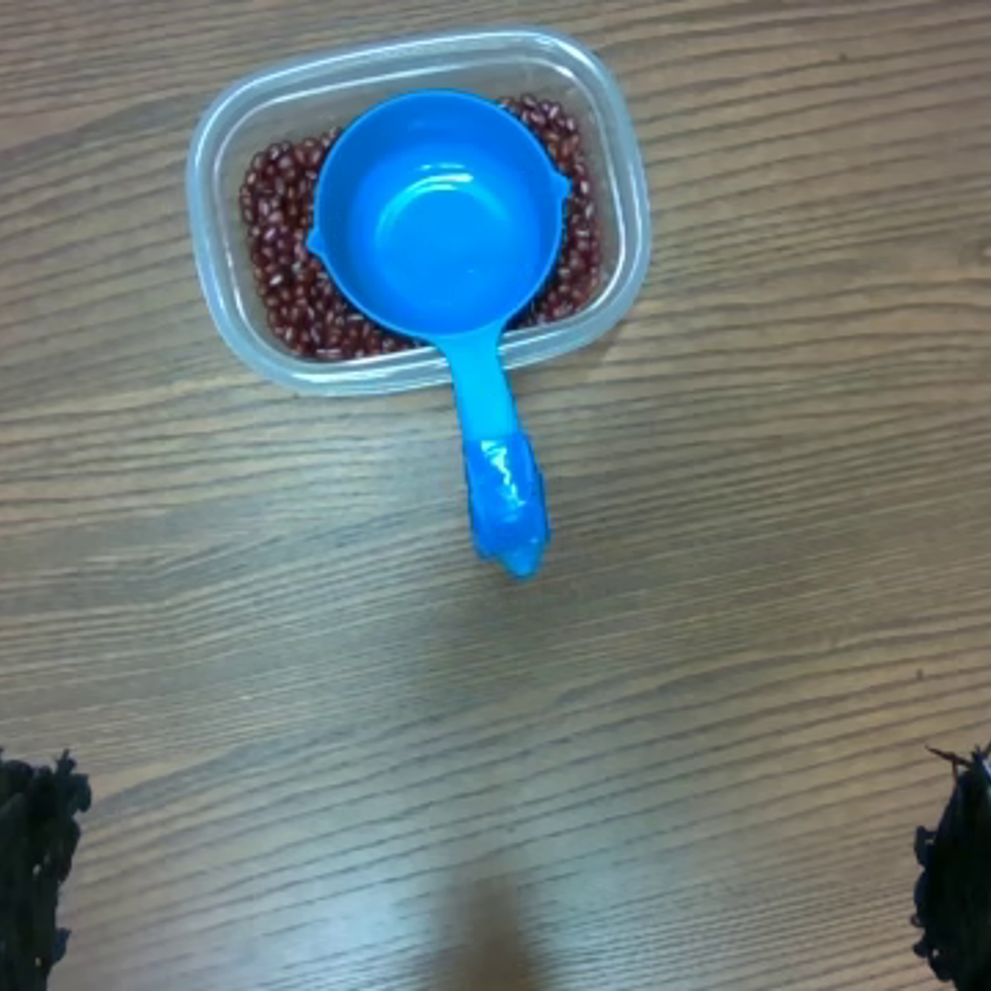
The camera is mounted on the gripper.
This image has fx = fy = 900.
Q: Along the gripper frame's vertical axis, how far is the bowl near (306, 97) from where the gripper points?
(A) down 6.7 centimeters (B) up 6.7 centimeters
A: B
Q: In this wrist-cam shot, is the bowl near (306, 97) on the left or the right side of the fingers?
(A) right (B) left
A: B
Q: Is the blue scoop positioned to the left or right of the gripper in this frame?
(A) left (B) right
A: A
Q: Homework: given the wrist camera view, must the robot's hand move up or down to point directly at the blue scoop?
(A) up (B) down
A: A
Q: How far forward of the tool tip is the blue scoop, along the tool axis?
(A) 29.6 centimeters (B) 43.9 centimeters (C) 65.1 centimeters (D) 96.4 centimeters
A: A
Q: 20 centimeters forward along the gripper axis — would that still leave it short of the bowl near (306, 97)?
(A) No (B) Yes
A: B
